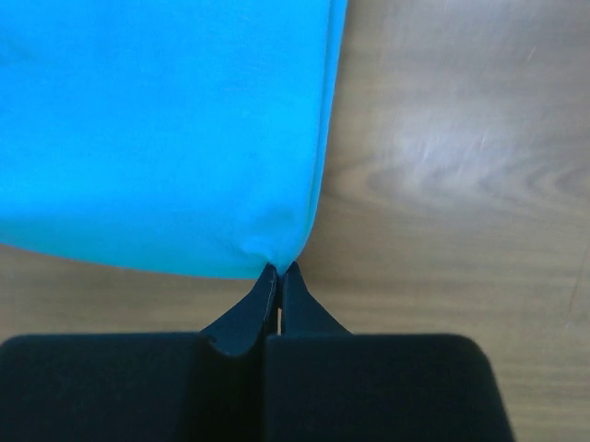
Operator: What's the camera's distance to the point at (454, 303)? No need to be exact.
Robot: Approx. 0.16 meters
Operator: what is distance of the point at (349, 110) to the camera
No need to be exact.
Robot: Approx. 0.12 meters
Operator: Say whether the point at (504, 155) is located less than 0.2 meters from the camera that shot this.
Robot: Yep
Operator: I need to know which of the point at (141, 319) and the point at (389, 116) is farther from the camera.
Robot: The point at (141, 319)
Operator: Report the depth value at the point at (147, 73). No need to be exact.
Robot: Approx. 0.12 meters
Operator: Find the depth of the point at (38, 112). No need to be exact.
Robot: Approx. 0.13 meters
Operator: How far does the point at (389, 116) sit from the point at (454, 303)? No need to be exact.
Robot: Approx. 0.09 meters
